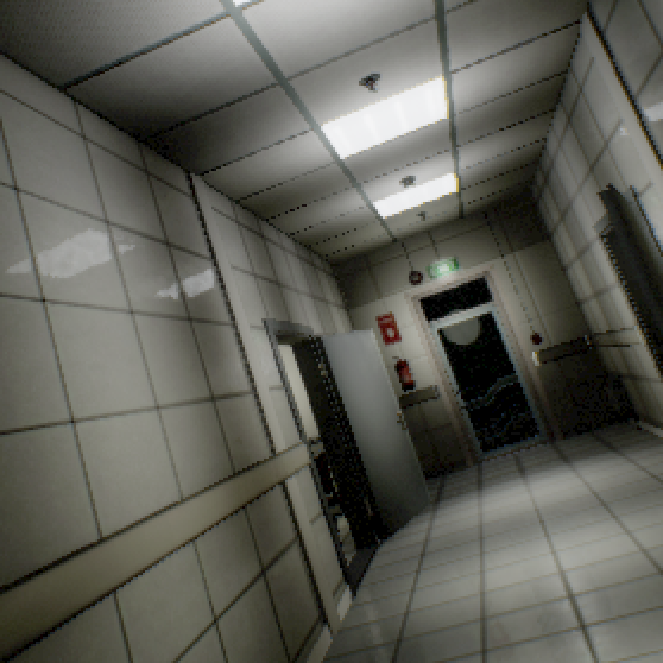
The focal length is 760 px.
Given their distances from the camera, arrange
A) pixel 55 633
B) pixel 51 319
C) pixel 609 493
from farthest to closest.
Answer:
pixel 609 493 → pixel 51 319 → pixel 55 633

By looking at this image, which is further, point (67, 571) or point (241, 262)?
point (241, 262)

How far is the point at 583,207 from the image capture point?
781cm

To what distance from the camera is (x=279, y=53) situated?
13.4ft

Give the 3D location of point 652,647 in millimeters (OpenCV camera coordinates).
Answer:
(1352, 1314, 3658)

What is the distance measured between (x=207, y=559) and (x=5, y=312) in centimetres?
166

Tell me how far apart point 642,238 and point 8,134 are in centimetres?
404

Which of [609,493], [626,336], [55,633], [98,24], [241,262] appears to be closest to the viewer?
[55,633]

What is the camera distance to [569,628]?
4.16m

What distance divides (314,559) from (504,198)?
684 cm

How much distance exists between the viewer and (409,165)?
7364 mm

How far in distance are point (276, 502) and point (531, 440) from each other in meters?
6.81

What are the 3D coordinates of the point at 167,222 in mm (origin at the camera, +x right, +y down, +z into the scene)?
(-1053, -711, 4700)

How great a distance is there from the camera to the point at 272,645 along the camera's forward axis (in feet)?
13.8

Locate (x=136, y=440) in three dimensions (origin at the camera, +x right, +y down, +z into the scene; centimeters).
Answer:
(-87, 46, 338)

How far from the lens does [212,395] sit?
4.51 meters

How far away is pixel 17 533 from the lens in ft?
7.87

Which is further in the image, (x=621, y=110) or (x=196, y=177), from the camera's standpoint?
(x=196, y=177)

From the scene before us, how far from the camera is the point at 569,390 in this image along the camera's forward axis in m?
10.9

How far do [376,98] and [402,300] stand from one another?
6.18 metres

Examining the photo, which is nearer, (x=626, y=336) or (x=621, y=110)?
(x=621, y=110)

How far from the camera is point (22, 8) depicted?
2.89 m

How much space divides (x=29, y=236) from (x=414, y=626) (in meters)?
3.36
